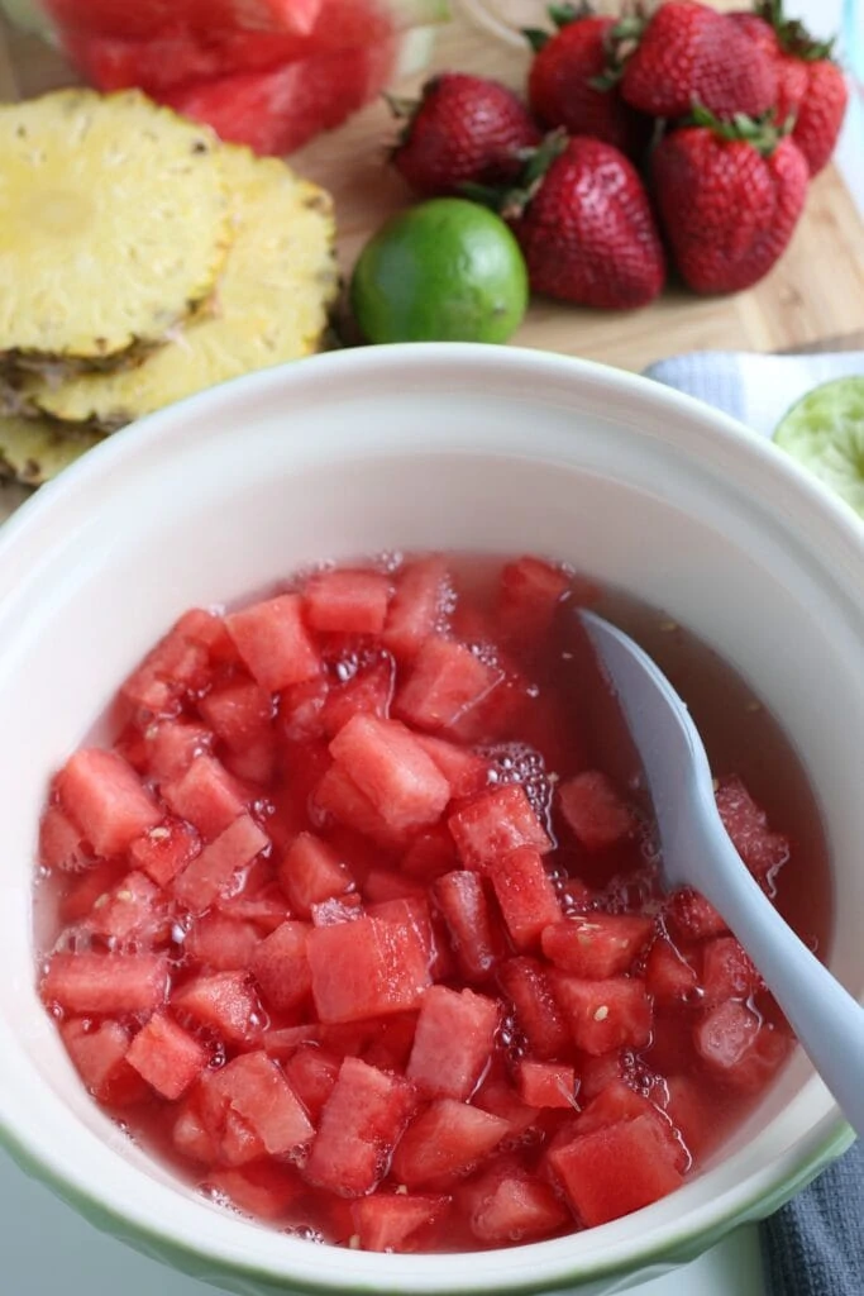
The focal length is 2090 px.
width of the red strawberry at pixel <728, 200> in scene	4 cm.
width (the whole green lime at pixel <440, 276>)	5 cm.
more distant: the diced watermelon cube at pixel <359, 1129> or the pineapple slice at pixel <242, 304>	The pineapple slice.
the red strawberry at pixel <728, 200> distance from viewpoint	59 cm.
